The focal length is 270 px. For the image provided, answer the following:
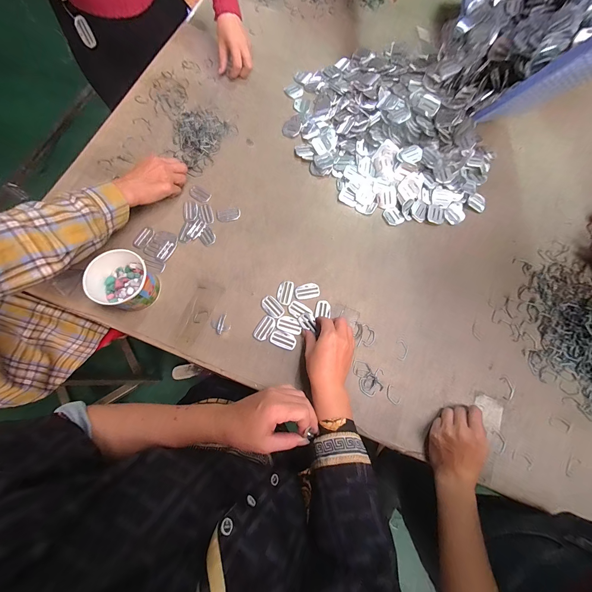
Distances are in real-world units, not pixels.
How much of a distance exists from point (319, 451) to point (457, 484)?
0.203m

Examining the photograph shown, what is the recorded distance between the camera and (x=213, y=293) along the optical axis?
1.651 ft

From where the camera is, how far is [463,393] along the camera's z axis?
0.461 metres

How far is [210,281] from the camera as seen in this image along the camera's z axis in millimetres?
509

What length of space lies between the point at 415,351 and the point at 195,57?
0.850 m

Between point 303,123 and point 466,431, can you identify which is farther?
point 303,123

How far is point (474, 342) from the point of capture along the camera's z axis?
0.488m

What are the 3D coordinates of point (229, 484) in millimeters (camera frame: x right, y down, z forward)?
(-83, 238, 345)

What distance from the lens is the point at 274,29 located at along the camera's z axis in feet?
2.348

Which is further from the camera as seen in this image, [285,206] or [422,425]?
[285,206]

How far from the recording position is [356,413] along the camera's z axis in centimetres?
45.2

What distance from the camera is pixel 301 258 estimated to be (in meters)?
0.527

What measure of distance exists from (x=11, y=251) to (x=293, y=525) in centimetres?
50.9

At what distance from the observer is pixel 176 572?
210 millimetres

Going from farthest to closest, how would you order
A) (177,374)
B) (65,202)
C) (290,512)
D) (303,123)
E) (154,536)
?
(177,374), (303,123), (65,202), (290,512), (154,536)

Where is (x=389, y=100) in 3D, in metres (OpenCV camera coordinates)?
(0.197, -0.412, 0.579)

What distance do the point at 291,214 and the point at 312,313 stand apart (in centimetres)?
21.0

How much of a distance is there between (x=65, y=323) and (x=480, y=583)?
0.776 metres

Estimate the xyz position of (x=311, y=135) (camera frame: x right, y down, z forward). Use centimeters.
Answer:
(3.3, -35.5, 60.6)

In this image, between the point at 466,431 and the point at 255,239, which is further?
the point at 255,239

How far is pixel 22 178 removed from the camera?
111.1cm

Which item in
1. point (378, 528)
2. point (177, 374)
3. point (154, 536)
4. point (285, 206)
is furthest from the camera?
point (177, 374)

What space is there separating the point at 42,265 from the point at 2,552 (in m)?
0.363
